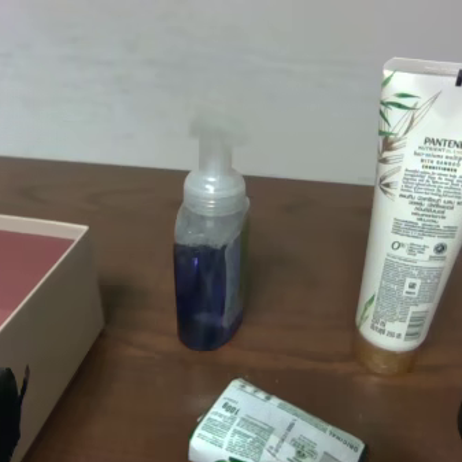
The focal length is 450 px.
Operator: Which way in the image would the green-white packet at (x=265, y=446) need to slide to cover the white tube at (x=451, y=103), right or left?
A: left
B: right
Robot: B
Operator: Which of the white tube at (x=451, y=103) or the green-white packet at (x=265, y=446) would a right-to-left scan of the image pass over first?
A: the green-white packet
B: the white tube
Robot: B
